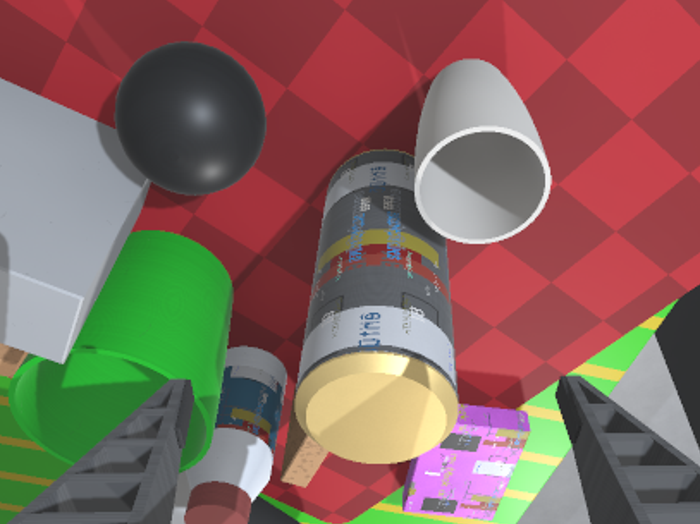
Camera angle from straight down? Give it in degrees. 37
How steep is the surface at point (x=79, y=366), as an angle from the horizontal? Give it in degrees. 85
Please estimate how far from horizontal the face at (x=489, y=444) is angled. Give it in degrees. 0
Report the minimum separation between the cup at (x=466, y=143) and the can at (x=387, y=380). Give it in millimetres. 9
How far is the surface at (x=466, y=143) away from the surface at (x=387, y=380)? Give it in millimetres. 130
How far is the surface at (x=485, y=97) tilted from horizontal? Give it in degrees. 87
